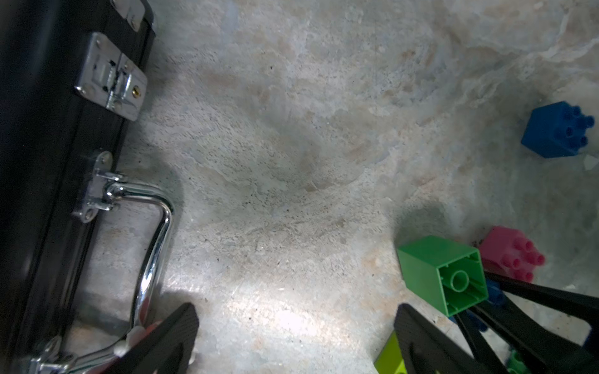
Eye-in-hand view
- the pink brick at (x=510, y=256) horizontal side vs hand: right
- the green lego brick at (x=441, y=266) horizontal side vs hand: right
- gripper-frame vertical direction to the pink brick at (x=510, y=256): down
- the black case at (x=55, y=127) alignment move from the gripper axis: 10 centimetres left, 7 centimetres up
